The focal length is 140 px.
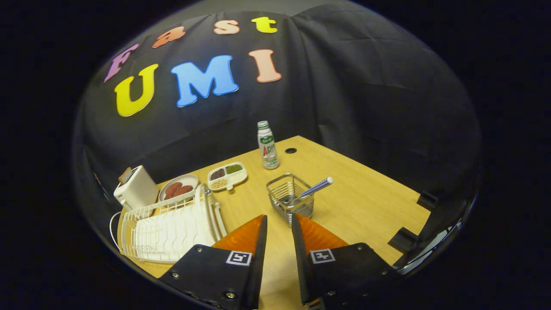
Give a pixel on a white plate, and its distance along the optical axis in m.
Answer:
[191, 181], 0.508 m

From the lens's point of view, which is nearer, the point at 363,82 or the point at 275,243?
the point at 275,243

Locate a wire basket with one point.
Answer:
[290, 198]

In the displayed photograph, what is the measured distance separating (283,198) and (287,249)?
14.9 cm

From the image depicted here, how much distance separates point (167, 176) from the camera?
0.627 m

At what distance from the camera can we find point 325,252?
0.065m

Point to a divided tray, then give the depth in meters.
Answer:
(227,175), 0.516 meters

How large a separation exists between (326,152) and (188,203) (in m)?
0.610

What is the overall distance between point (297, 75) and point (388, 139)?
757mm

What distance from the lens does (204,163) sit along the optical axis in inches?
29.16

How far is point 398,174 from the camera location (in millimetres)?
604

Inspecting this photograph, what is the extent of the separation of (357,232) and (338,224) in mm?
50

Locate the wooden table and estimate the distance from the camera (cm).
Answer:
(366,202), 30.1 cm

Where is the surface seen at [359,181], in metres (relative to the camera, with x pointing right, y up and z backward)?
(0.251, -0.074, -0.389)

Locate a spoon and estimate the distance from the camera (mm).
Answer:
(316, 187), 246 mm

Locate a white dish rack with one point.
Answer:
(168, 227)

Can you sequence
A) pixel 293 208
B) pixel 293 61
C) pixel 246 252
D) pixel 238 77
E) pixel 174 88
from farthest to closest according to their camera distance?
pixel 293 61 → pixel 238 77 → pixel 174 88 → pixel 293 208 → pixel 246 252

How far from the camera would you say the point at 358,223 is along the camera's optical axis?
0.250 metres

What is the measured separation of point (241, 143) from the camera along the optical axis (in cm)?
82.2

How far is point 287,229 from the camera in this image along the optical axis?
283 mm

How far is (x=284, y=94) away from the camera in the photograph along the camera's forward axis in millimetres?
835

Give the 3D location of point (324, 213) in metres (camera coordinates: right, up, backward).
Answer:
(0.109, -0.147, -0.308)
